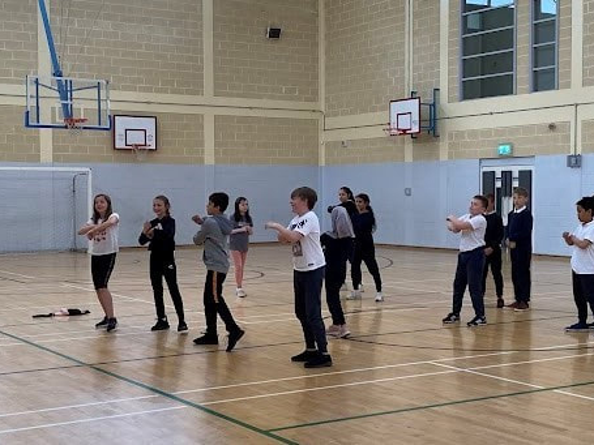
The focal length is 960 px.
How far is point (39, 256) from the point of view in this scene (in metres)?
25.3

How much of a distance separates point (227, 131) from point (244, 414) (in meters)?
23.1

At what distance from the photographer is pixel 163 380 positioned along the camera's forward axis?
807 cm

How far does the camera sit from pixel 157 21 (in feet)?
92.4

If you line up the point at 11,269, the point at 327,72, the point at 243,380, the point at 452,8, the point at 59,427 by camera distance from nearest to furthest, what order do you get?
1. the point at 59,427
2. the point at 243,380
3. the point at 11,269
4. the point at 452,8
5. the point at 327,72

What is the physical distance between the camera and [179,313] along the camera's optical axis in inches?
431

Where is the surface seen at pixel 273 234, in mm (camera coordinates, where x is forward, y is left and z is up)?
(31048, 748, -378)

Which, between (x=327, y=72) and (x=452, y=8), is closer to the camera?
(x=452, y=8)

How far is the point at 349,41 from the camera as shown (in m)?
29.8

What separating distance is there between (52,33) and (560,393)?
22.1 m

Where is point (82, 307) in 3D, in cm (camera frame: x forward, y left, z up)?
(1357, 296, -118)

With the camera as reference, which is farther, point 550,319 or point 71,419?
point 550,319

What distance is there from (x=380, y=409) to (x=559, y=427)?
4.26 feet

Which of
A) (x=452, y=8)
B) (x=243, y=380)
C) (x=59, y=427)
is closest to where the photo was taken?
(x=59, y=427)

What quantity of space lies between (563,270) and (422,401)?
13.4 metres

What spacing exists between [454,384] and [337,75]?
23.4 metres

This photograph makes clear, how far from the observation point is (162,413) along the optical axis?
684cm

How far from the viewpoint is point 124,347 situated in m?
9.92

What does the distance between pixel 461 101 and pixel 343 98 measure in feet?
16.8

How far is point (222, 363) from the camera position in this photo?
8874 mm

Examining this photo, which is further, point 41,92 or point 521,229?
point 41,92

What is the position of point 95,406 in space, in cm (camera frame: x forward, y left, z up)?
(709, 145, -133)

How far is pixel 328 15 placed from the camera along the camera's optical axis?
1206 inches
